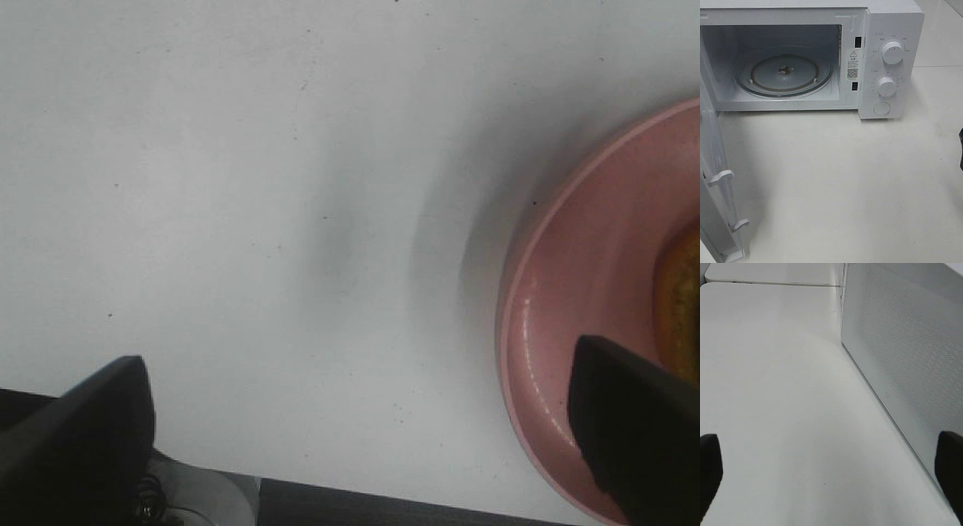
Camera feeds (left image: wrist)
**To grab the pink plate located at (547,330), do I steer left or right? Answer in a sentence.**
Relative to the end effector, the pink plate located at (547,330) falls on the right.

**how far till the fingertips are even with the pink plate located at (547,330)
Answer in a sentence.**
The approach-axis offset between the TCP and the pink plate located at (547,330) is 123 millimetres.

